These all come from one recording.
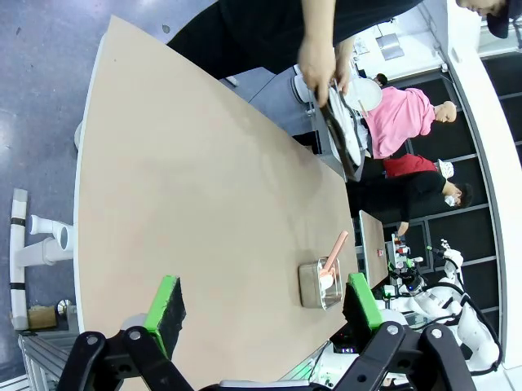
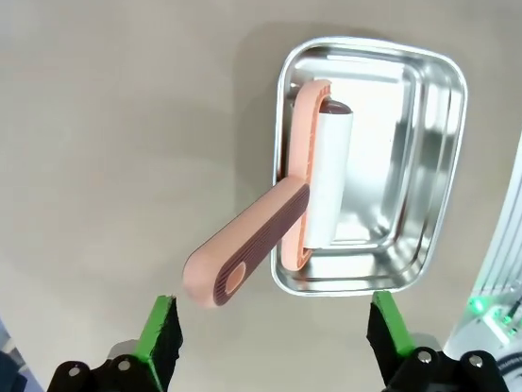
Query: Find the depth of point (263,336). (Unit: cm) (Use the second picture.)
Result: 35.1 centimetres.
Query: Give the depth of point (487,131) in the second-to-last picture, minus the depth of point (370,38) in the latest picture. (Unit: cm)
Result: 244.4 centimetres.
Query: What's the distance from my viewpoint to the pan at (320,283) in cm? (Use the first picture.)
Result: 64.7 centimetres.
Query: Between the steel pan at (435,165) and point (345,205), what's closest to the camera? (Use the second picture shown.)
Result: The steel pan at (435,165).
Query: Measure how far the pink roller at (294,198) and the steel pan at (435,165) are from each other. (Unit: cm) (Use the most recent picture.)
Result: 12.1 centimetres.
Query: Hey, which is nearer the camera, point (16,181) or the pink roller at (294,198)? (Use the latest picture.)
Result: The pink roller at (294,198).
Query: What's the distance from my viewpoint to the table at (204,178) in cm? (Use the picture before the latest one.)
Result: 45.8 centimetres.
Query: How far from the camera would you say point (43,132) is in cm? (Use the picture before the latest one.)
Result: 85.0 centimetres.
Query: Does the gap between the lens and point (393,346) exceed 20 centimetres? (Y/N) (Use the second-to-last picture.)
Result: N.
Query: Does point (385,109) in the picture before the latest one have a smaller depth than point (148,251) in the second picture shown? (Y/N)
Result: N.
